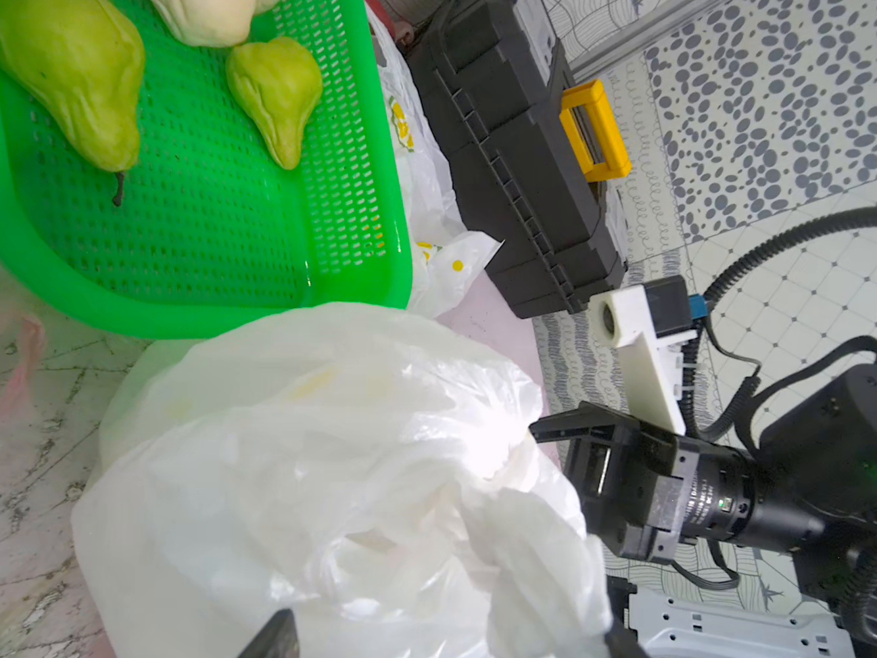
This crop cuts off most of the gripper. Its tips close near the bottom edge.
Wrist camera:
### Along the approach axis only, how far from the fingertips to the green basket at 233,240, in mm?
298 mm

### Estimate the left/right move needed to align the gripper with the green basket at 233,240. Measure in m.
0.164 m to the left

